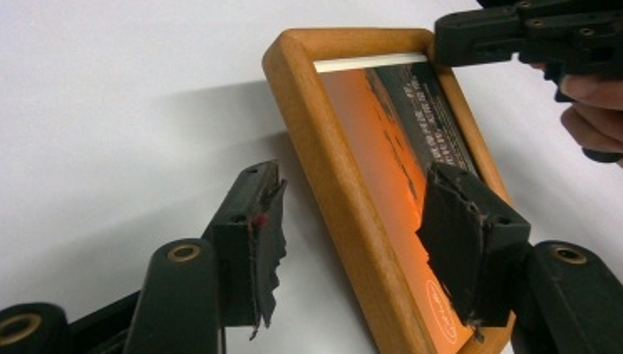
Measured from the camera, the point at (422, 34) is 211 mm away.
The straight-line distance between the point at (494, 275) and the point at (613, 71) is 156 mm.
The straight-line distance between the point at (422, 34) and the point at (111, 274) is 199 mm.
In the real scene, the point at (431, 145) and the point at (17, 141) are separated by 186 mm, point to point.
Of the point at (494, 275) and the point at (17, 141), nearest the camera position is the point at (494, 275).
